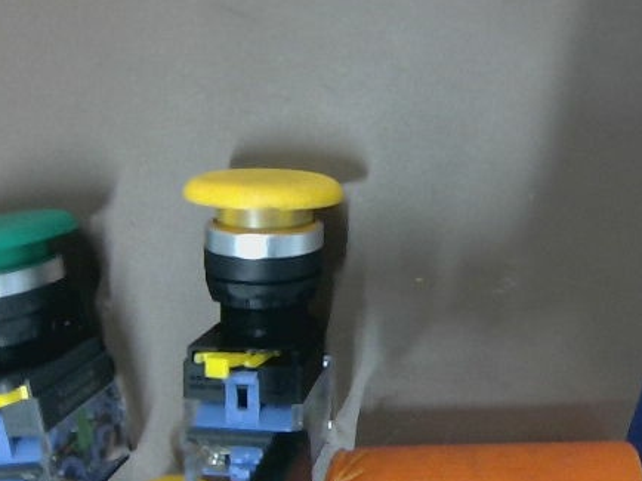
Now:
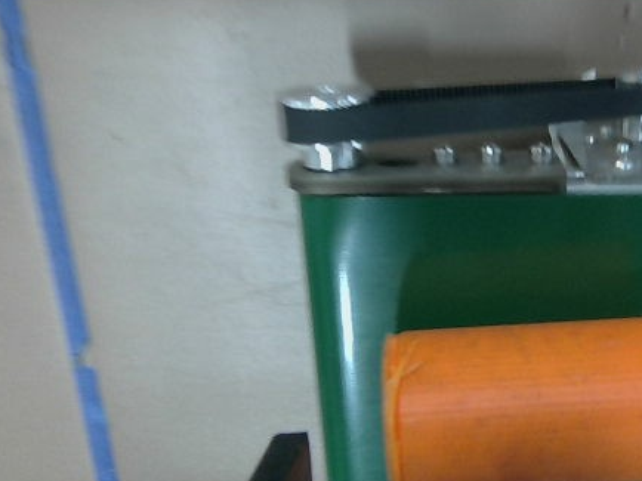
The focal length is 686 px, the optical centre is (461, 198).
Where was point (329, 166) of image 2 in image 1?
out of view
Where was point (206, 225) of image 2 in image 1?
out of view
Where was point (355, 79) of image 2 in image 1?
out of view
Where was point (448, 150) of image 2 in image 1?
out of view
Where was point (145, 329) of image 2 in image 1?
out of view
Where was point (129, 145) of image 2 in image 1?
out of view
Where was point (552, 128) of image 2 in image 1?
out of view
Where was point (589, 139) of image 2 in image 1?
out of view
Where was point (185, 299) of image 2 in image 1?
out of view
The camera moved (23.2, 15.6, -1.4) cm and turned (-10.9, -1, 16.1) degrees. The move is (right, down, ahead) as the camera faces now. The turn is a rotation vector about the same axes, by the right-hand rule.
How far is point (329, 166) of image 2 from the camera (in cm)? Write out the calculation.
In image 1: out of view, so can't triangulate
Depth ≈ 19.8 cm
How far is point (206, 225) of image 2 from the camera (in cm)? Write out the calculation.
In image 1: out of view, so can't triangulate
Depth ≈ 27.6 cm
